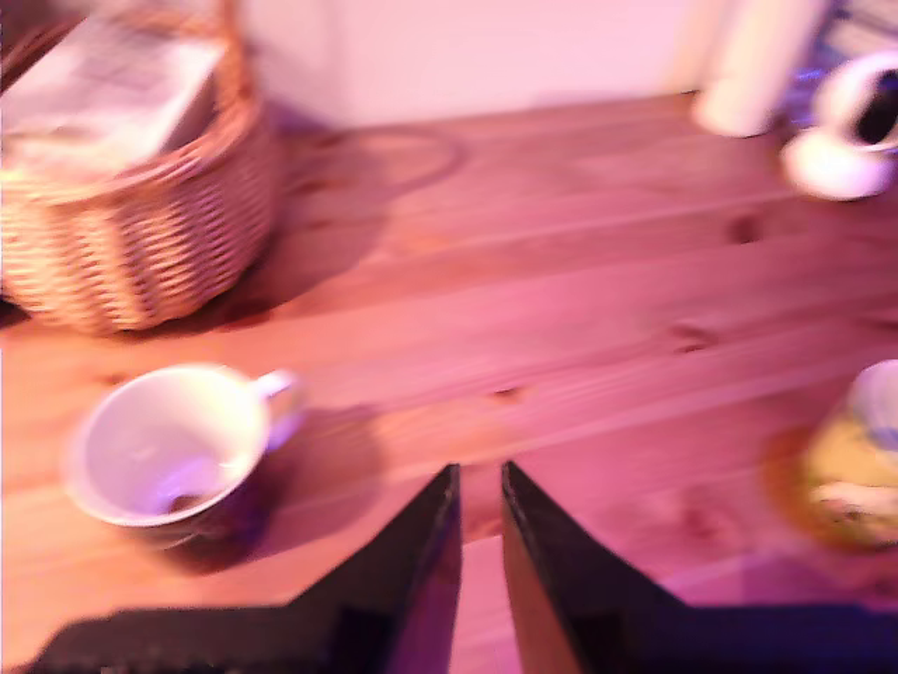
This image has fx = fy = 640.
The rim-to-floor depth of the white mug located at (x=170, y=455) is 7.4 cm.
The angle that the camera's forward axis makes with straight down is 41 degrees.
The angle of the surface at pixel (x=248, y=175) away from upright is 1 degree.
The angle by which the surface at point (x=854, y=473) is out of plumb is 5 degrees.
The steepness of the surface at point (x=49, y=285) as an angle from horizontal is 83 degrees.
